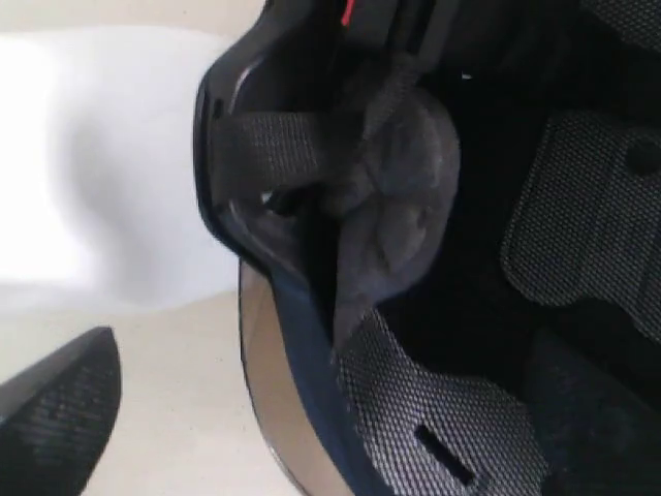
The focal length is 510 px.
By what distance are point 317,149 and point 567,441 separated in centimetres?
8.4

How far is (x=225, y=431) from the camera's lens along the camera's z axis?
322 millimetres

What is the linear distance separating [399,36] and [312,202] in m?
0.049

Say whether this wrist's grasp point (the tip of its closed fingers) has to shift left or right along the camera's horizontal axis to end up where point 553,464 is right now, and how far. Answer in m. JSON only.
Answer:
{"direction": "right", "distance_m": 0.048}

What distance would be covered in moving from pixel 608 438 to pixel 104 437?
0.101m

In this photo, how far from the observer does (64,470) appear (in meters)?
0.096

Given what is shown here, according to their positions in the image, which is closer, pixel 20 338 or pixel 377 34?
pixel 377 34

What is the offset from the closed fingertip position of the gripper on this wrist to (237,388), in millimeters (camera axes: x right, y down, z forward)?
(-56, 68, 194)

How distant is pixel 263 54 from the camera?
4.75 inches

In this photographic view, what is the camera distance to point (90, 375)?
0.104 meters

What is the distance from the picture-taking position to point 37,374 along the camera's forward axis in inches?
3.62

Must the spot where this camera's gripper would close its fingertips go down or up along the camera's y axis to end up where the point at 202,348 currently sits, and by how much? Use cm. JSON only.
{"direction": "down", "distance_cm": 4.6}

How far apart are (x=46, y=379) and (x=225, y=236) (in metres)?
0.051

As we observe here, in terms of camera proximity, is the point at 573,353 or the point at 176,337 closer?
the point at 573,353

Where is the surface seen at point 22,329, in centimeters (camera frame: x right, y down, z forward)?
(-23.0, 7.8, 38.5)

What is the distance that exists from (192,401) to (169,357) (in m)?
0.032

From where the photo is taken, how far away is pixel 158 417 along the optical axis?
34.3cm

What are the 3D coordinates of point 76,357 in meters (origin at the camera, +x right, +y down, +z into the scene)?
(-0.049, 0.025, 0.099)

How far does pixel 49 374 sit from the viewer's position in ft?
0.301

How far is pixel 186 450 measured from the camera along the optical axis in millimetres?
336

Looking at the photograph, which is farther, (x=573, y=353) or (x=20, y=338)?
(x=20, y=338)

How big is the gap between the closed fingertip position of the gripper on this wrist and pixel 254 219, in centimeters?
3.9

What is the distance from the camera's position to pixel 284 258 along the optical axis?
0.435 feet

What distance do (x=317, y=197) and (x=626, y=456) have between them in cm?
8.8

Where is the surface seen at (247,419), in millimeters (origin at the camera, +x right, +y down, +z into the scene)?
(-50, 119, 314)
